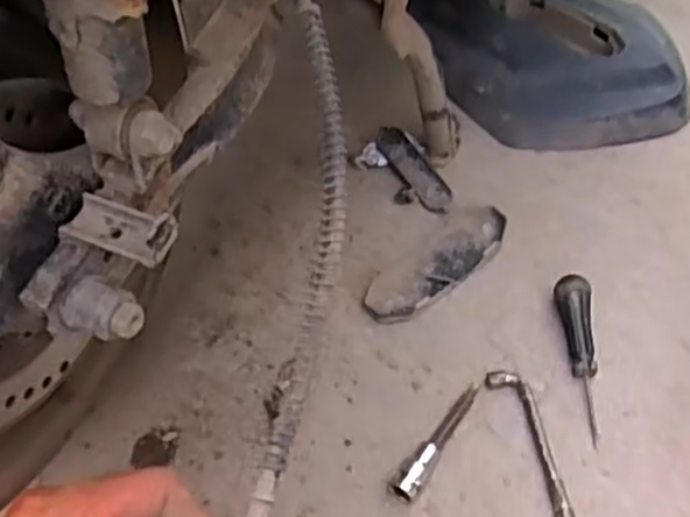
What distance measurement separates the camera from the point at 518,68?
2.309ft

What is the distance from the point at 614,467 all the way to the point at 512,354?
0.105 m

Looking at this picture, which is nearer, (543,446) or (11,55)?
(11,55)

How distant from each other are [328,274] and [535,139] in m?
0.404

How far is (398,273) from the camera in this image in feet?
2.103

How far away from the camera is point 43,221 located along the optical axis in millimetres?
363

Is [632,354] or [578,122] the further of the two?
[578,122]

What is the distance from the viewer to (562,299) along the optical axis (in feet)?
1.975

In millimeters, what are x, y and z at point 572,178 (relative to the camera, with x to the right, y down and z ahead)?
(189, -66, 680)

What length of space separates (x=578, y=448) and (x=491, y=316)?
116 mm

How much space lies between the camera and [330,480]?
0.563 meters

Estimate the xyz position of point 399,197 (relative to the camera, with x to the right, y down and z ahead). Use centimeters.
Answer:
(4.5, -5.1, 68.3)

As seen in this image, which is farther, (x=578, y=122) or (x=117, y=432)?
(x=578, y=122)

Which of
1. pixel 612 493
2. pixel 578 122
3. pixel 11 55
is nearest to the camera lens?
pixel 11 55

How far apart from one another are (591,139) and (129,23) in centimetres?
46.4

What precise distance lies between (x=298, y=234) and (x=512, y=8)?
29.2 centimetres

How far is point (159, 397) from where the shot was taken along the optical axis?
614 millimetres

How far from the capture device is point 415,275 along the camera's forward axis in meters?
0.639

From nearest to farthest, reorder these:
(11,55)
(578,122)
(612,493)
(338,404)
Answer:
(11,55)
(612,493)
(338,404)
(578,122)

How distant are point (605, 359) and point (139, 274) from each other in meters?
0.330

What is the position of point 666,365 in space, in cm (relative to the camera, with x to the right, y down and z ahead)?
(23.1, 7.7, 58.5)

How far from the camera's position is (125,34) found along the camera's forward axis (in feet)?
1.057

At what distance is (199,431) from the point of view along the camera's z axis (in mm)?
595
